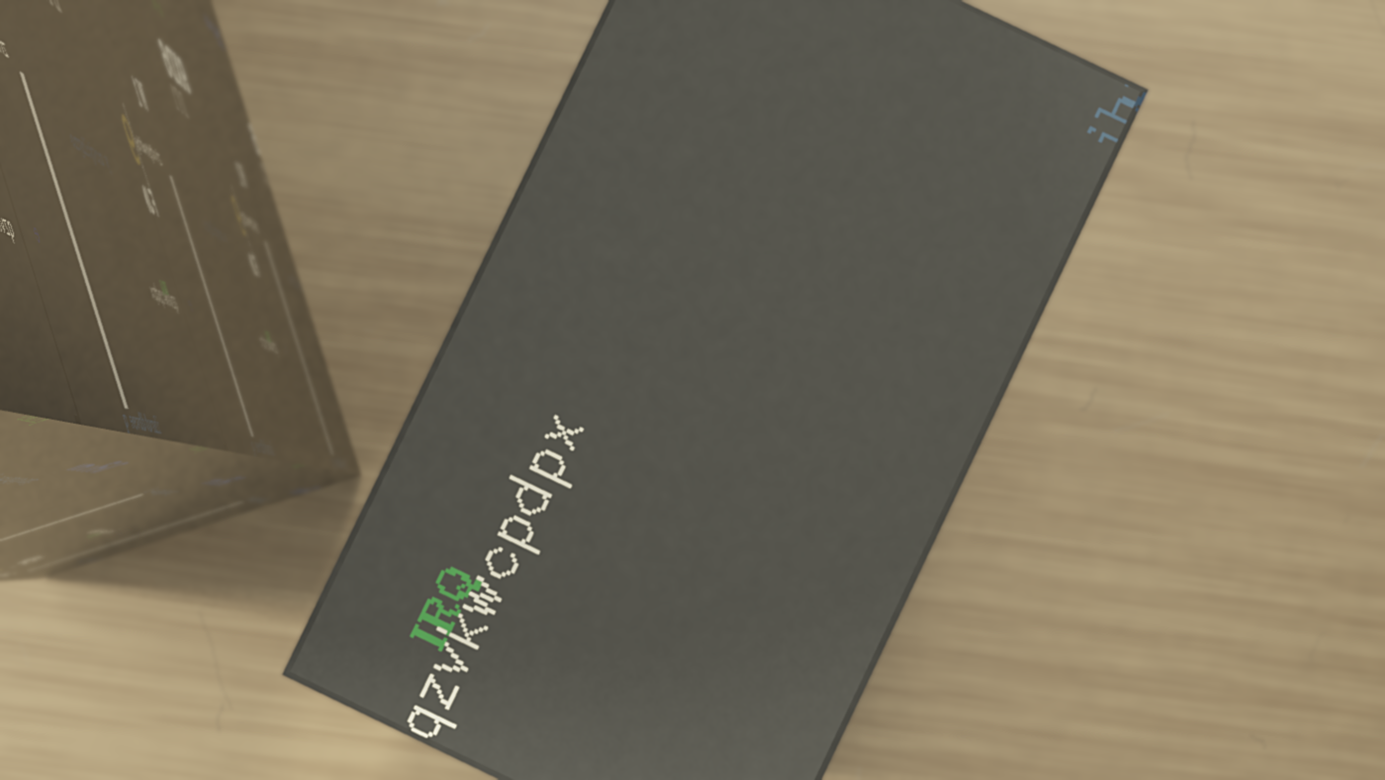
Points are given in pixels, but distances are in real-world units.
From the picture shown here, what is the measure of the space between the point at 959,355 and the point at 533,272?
4.6 centimetres

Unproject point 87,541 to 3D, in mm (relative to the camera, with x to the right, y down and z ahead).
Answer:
(-90, 23, 421)

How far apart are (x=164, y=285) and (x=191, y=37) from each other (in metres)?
0.114

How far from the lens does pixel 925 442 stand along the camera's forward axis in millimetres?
296

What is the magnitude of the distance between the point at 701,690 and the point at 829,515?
23mm

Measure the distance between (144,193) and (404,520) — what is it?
0.067m

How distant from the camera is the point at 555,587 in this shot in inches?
11.63

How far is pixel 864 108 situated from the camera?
0.978 ft

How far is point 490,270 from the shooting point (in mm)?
297

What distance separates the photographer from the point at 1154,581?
0.478 metres

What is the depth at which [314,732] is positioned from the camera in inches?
18.75

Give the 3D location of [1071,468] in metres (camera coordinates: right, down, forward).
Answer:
(0.064, 0.013, 0.479)

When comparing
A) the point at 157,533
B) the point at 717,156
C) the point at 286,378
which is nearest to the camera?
the point at 717,156

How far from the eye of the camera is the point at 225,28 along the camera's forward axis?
482 mm

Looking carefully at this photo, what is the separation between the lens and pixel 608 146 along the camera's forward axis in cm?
29.8

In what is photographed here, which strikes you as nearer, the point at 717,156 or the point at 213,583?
the point at 717,156

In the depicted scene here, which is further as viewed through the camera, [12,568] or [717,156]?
[12,568]

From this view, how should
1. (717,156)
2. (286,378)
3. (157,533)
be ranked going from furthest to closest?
(157,533) > (286,378) > (717,156)

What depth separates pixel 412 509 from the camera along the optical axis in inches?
11.65

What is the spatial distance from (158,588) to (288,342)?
0.066 metres

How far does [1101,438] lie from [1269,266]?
1.62 inches

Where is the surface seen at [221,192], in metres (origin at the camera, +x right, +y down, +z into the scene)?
(-0.069, -0.029, 0.411)

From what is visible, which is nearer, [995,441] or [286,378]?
[286,378]
